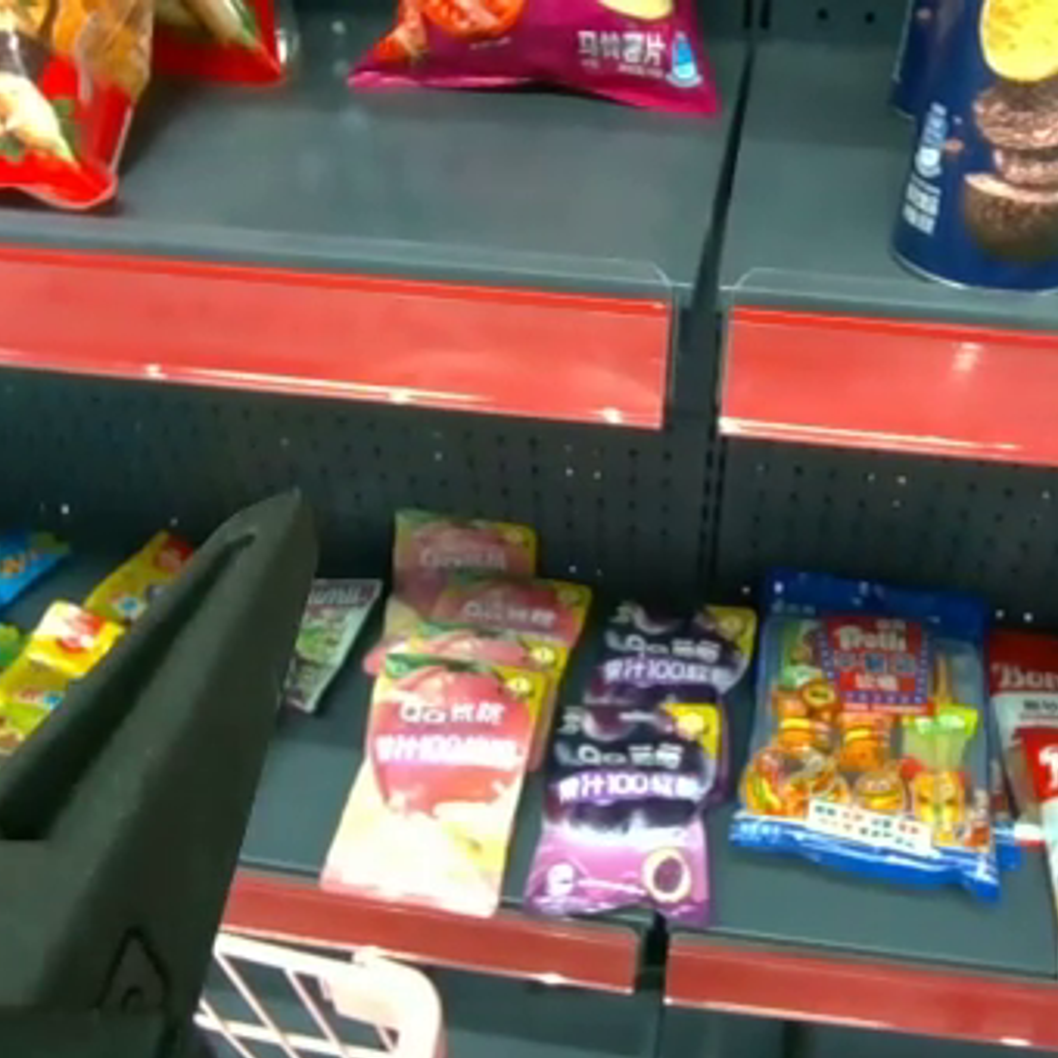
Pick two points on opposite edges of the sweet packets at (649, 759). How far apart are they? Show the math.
Real span ≈ 11.4 cm
Opposite edges: (552, 743), (724, 772)
Apparent span = sqrt((724 - 552)^2 + (772 - 743)^2) = 174 px
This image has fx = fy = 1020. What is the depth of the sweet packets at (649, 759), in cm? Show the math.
Depth = focal length * real span / apparent span = 1020 * 11.4 / 174 = 66.8 cm
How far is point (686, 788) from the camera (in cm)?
64.4
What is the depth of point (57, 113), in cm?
35.8
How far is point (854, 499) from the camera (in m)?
0.726
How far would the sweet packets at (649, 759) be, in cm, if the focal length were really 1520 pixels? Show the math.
Depth = focal length * real span / apparent span = 1520 * 11.4 / 174 = 99.6 cm
